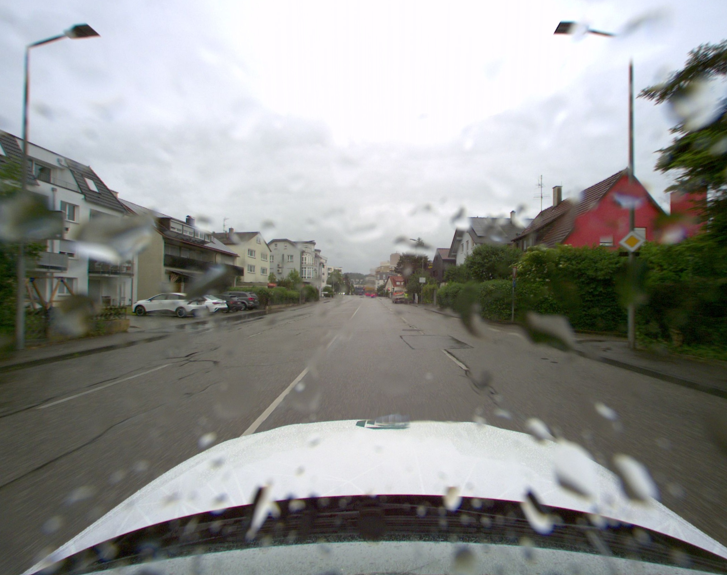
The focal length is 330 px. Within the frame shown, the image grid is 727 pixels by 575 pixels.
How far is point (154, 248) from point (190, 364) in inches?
1236

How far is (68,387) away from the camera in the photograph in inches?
232

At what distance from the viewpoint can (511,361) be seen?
7.23 metres

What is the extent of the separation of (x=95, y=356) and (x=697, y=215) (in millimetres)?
14248

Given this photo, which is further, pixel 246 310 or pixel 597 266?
pixel 246 310

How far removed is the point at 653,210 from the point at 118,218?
4214 centimetres

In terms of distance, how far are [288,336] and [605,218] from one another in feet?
70.4

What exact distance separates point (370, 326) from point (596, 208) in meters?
17.4

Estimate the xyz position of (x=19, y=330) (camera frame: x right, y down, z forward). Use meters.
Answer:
(-9.23, 1.17, 9.30)

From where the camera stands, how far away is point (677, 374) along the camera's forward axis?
530cm

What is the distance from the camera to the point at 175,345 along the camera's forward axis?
10.5 m

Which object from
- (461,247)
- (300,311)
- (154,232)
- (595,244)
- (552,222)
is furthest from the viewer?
(461,247)

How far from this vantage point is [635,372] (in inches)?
233

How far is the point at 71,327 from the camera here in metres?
11.2

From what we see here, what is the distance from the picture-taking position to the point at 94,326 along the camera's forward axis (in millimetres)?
12130

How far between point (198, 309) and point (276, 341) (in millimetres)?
12837

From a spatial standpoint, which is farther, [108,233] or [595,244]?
[108,233]

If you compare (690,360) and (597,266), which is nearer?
(690,360)

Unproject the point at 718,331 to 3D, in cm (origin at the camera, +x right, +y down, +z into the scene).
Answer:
(769, 94, 674)

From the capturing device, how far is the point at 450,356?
7912 millimetres

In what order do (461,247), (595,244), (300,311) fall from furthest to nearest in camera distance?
(461,247) → (300,311) → (595,244)

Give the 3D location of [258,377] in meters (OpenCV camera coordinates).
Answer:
(-1.96, 1.69, 6.30)

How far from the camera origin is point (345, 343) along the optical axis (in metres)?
10.4
